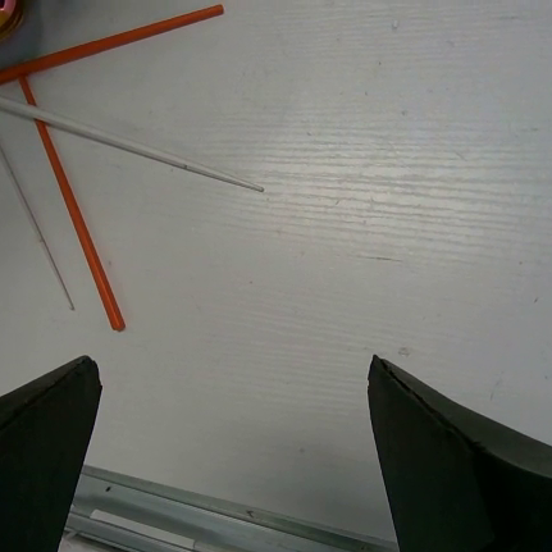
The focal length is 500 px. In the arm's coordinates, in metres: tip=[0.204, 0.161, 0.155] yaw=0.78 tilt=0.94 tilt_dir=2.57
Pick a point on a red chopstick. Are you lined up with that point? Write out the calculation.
Red chopstick: pixel (58, 58)
Going straight down, the gripper lands at: (316, 350)
Gap right in the picture ≈ -0.174 m
Gap up in the picture ≈ 0.192 m
Picture right, in the arm's axes = (cos(yaw), sin(yaw)) = (cos(0.78), sin(0.78)) = (0.711, 0.703)
Picture up, in the arm's axes = (-sin(yaw), cos(yaw)) = (-0.703, 0.711)
Move = gap right × picture right + gap up × picture up = -0.174 × (0.711, 0.703) + 0.192 × (-0.703, 0.711) = (-0.259, 0.014) m
New position = tip + move = (0.204, 0.161) + (-0.259, 0.014) = (-0.055, 0.175) m
Distance to move = √((-0.259)² + 0.014²) = 0.259 m
Lined up (within 0.02 m)? 0.259 ≥ 0.02, so no
